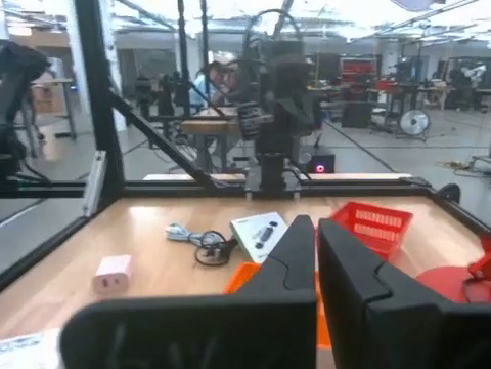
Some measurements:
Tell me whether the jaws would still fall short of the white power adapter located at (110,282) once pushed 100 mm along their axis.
Yes.
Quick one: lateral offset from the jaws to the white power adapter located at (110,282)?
Left by 24.1 cm.
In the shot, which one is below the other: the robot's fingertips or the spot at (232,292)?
The spot at (232,292).
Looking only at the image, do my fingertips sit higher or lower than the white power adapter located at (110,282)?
Higher.
